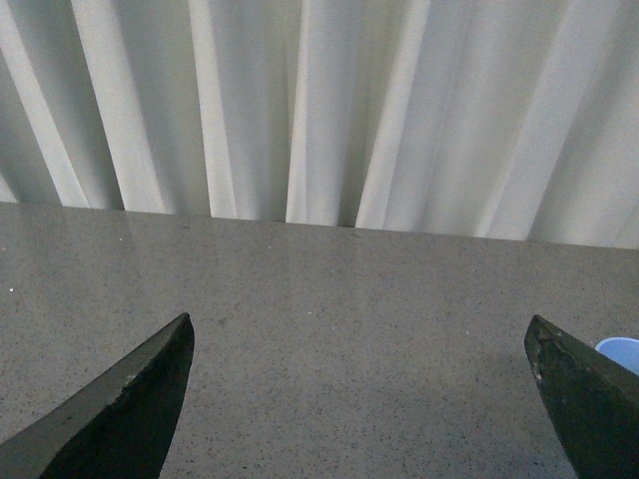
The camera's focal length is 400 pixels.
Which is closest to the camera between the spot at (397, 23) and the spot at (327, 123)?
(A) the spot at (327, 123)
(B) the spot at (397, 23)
B
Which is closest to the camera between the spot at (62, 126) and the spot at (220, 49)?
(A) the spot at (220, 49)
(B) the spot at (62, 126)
A
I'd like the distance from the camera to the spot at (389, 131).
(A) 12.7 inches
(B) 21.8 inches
B
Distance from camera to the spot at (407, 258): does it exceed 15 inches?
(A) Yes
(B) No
A
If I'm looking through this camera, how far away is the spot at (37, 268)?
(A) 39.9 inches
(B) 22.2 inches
B
